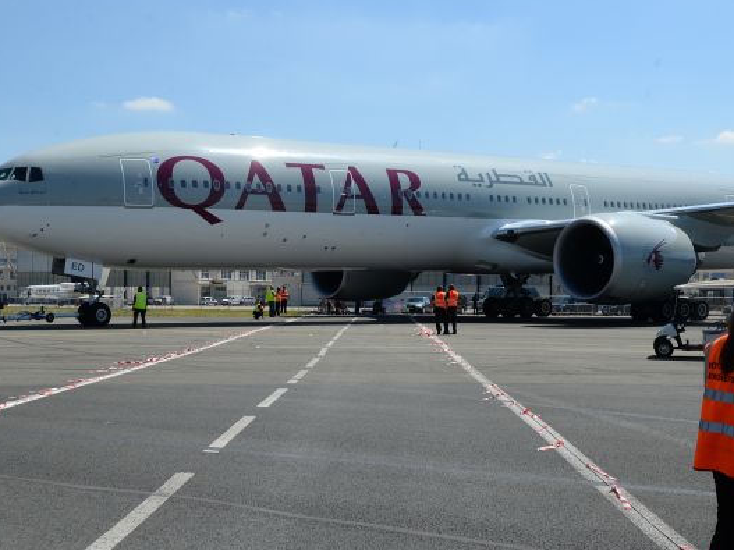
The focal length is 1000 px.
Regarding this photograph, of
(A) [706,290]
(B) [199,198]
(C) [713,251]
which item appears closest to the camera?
(B) [199,198]

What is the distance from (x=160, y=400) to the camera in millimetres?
11967

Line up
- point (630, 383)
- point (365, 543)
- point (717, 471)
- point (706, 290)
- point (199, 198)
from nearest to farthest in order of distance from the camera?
point (717, 471) → point (365, 543) → point (630, 383) → point (199, 198) → point (706, 290)

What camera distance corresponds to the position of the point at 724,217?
3339 centimetres

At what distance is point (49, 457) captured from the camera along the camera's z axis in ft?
26.5

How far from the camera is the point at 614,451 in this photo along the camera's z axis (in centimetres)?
877

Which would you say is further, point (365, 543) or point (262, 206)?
point (262, 206)

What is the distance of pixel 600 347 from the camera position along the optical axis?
23.1 meters

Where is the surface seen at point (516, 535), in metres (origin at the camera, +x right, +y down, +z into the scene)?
(0.86, 1.51, 5.84)

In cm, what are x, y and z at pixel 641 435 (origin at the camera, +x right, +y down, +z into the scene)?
(262, 153, 973)

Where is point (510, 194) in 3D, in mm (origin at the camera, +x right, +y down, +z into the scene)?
(5009, -2827, 35533)

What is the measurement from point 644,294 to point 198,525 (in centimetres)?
2729

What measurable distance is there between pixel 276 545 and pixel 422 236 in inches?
1108

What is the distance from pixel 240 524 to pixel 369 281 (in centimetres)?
3115

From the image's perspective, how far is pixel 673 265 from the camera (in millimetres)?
31499

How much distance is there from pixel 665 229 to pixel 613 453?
2451cm

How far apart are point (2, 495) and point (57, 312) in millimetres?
51910

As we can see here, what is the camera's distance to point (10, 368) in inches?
639

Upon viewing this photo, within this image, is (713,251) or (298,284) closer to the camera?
(713,251)

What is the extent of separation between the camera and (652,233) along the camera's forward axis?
31417 mm

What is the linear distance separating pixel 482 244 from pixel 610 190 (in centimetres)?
661

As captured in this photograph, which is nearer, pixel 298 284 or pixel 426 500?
pixel 426 500

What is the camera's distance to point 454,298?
92.9 feet
